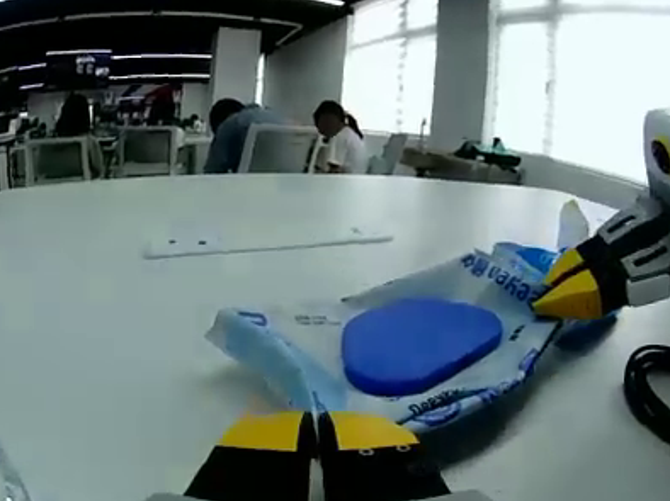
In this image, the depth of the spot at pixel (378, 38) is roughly 389.8 cm.
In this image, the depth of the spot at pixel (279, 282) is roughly 31.4 cm.
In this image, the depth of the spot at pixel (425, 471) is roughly 6.9 cm.
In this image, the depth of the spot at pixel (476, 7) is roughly 249.0 cm.
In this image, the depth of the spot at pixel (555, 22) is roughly 190.0 cm.
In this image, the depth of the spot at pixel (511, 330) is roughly 21.2 cm.
